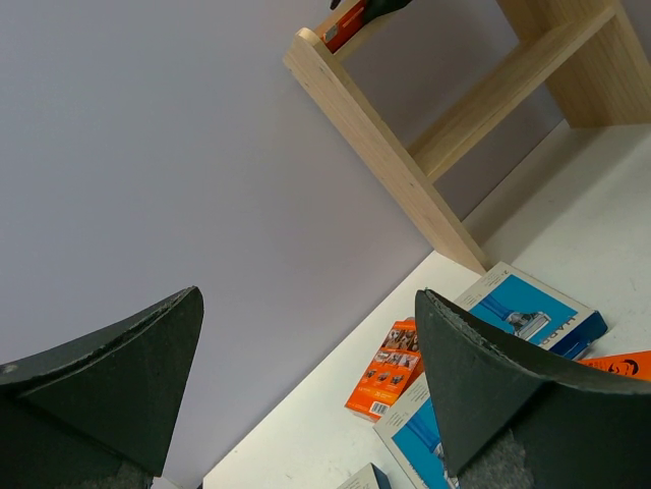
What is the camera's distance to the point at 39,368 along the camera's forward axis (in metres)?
0.075

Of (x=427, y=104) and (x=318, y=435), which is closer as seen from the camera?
(x=318, y=435)

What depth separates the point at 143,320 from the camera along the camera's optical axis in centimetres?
10.6

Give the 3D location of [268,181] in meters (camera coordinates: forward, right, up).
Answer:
(0.729, -0.101, 0.122)

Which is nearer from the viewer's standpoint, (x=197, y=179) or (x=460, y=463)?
(x=460, y=463)

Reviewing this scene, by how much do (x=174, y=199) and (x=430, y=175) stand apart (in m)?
0.428

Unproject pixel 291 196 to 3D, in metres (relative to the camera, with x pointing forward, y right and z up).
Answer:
(0.746, -0.060, 0.098)

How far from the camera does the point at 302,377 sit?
0.831 m

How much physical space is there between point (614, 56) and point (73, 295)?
974 millimetres

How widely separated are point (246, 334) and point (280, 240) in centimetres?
19.5

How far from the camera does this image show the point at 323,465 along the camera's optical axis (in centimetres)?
61.1

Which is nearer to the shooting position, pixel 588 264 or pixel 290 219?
pixel 588 264

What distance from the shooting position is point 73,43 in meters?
0.601

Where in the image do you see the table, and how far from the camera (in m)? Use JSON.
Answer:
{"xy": [610, 204], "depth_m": 0.598}

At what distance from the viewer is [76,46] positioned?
0.602 metres

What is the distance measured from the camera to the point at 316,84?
2.046 ft

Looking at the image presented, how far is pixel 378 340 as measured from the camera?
74.9cm
